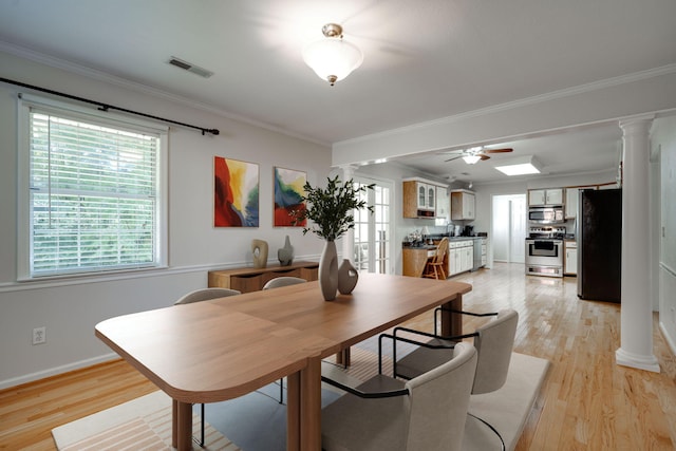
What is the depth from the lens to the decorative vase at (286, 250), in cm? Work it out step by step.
Edge pixels: (286, 235), (287, 265)
True size across the view ≈ 37.0 cm
Size in pixels = √((287 - 286)² + (265 - 235)²) = 30 px
Focal length ≈ 330 px
Depth = focal length · true size / size in pixels = 330 · 37.0 / 30 = 407.0 cm
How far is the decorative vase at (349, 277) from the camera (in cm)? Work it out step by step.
Edge pixels: (347, 258), (346, 295)
True size across the view ≈ 22.9 cm
Size in pixels = √((347 - 346)² + (295 - 258)²) = 37 px
Depth = focal length · true size / size in pixels = 330 · 22.9 / 37 = 204.2 cm
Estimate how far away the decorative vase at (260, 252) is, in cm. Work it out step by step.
Edge pixels: (260, 239), (260, 268)
True size across the view ≈ 34.0 cm
Size in pixels = 268 - 239 = 29 px
Depth = focal length · true size / size in pixels = 330 · 34.0 / 29 = 386.9 cm
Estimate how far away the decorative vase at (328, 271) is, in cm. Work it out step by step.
Edge pixels: (328, 241), (328, 301)
True size across the view ≈ 35.8 cm
Size in pixels = 301 - 241 = 60 px
Depth = focal length · true size / size in pixels = 330 · 35.8 / 60 = 196.9 cm
